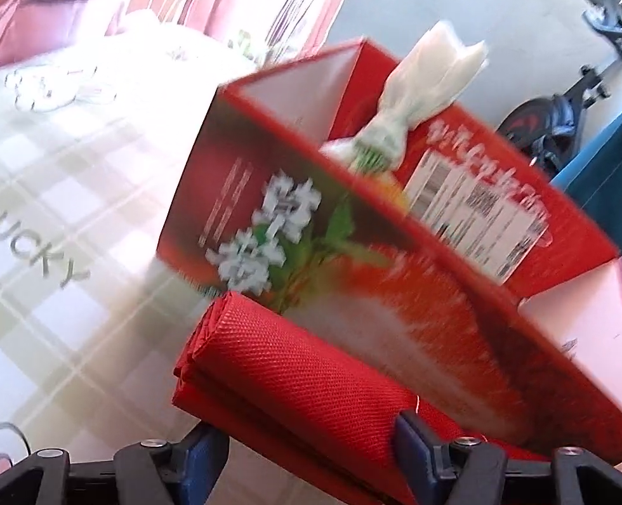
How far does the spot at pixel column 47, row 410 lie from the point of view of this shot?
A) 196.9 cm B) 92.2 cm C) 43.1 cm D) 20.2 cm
D
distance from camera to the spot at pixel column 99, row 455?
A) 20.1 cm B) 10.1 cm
A
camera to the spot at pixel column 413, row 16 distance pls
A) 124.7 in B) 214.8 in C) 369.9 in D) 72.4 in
D
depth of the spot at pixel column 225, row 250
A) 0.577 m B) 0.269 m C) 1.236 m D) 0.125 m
B
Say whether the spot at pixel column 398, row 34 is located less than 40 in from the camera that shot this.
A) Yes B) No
B
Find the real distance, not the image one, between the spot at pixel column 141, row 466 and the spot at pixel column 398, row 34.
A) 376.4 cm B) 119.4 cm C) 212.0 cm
C
